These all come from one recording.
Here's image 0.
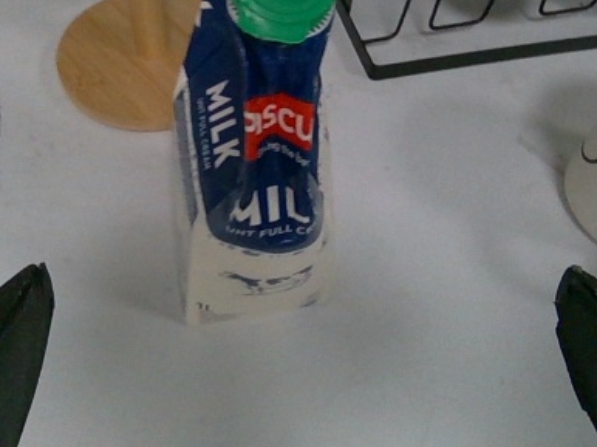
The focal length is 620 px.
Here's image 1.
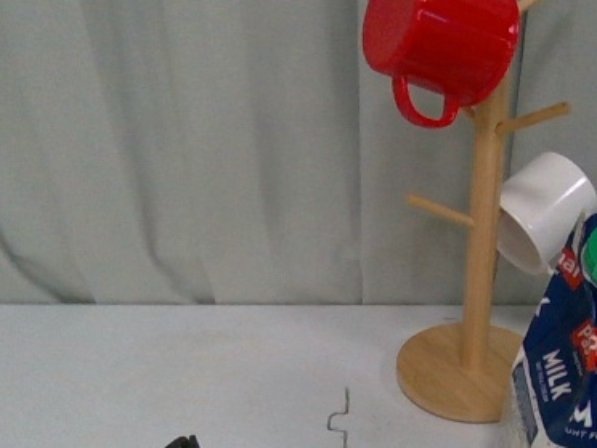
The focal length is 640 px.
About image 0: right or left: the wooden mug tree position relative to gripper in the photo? left
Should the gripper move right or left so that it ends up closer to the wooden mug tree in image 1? right
